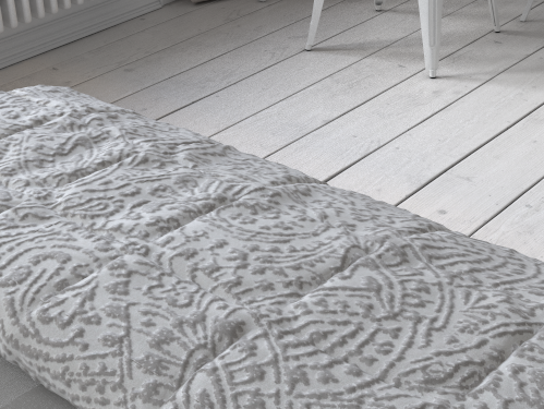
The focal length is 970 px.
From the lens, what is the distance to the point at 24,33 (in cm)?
279

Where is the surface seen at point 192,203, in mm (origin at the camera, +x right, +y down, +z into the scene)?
(-69, -1, 841)

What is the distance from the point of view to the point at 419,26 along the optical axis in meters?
2.90

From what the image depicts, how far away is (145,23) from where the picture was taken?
3022 millimetres

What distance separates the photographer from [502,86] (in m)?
2.50

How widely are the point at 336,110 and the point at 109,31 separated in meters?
0.93

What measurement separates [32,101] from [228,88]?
149 cm

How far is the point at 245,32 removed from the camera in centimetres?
292

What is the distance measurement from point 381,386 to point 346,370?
26mm

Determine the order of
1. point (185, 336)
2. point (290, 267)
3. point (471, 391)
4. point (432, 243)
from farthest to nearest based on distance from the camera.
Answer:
point (432, 243) > point (290, 267) > point (185, 336) > point (471, 391)

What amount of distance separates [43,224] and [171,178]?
13 cm

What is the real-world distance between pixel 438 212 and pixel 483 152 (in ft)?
0.94

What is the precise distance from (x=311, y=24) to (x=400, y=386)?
7.18 ft

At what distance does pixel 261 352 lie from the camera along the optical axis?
2.14 ft

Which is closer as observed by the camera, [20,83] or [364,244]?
[364,244]

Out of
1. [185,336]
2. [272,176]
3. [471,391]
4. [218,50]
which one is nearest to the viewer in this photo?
[471,391]

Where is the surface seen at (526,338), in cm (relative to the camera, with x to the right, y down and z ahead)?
(17, 9, 67)

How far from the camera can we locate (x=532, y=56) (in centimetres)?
267

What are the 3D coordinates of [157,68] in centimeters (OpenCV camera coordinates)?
(-32, -38, 269)

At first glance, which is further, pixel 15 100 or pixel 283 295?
pixel 15 100

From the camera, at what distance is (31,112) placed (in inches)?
41.2

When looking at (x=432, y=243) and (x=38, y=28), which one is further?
(x=38, y=28)

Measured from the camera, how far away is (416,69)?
103 inches
